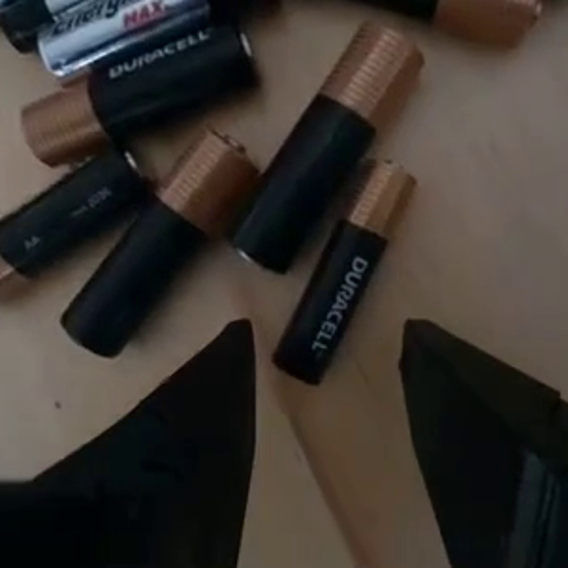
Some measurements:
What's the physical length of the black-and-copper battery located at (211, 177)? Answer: Best guess, 4.9 cm.
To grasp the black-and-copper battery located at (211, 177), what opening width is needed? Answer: 1.3 cm or so.
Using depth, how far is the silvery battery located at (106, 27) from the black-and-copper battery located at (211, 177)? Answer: Close to 3.8 cm.
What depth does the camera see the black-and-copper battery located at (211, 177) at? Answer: Its depth is about 11.7 cm.
